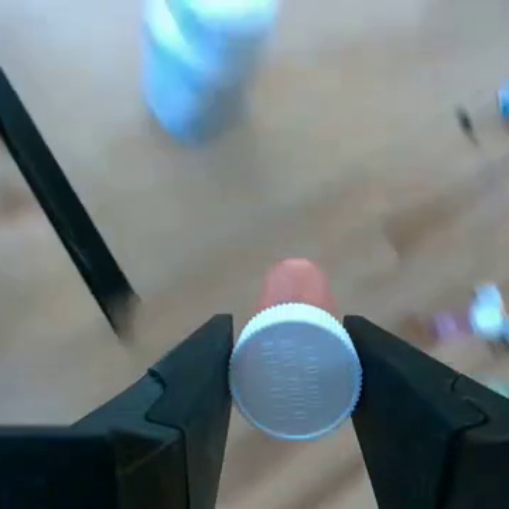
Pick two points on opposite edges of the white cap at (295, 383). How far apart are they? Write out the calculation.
Real size ≈ 2.7 cm
Opposite edges: (295, 303), (295, 440)
Size in the image = 440 − 303 = 137 px
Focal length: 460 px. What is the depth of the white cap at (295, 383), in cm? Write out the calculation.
Distance from the camera = focal length × real size / size in the image = 460 × 2.7 / 137 = 9.1 cm
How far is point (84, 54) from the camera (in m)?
0.235
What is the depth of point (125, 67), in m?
0.239
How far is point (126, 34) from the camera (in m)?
0.243
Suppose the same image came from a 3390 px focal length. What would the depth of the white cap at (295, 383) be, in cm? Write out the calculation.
Distance from the camera = focal length × real size / size in the image = 3390 × 2.7 / 137 = 66.8 cm
